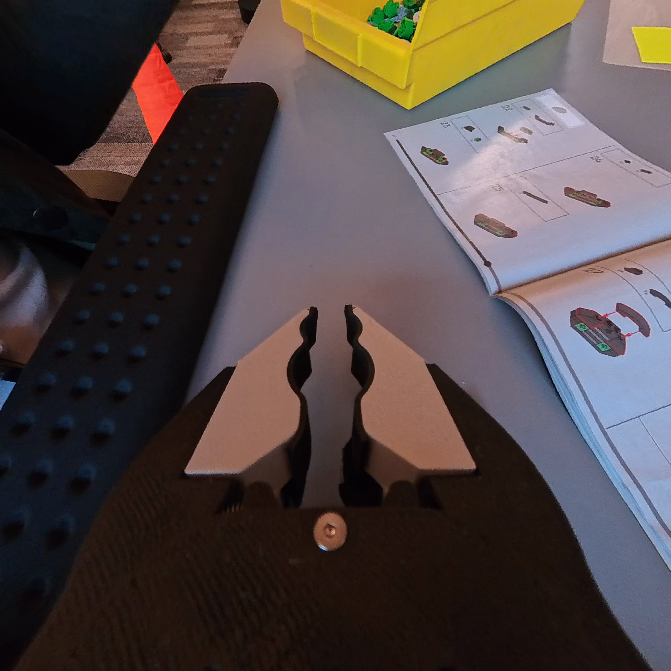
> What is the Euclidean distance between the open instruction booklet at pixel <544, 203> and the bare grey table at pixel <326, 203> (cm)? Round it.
17 cm
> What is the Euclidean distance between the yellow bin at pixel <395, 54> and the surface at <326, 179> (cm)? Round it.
12 cm
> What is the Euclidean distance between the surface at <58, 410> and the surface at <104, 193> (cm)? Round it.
37 cm
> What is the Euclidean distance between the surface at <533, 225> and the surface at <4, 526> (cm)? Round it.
35 cm
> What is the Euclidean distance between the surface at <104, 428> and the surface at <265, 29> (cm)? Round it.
52 cm
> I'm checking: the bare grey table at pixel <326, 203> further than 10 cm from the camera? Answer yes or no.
yes
